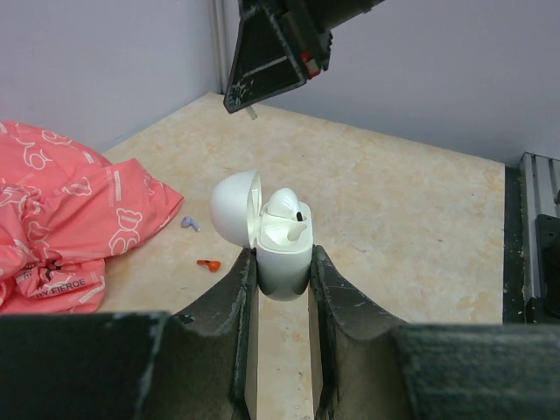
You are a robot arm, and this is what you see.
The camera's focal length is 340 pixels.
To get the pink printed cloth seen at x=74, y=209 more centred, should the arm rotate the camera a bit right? No.
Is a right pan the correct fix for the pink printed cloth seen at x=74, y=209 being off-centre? No.
